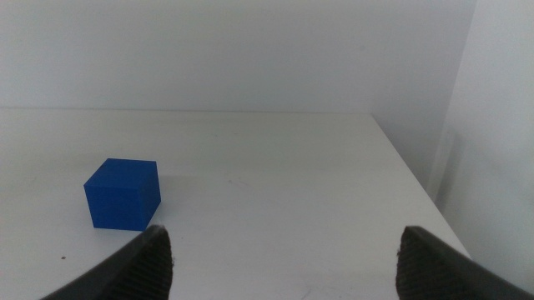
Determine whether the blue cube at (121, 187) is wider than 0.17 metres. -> no
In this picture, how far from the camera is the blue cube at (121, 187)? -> 0.349 metres
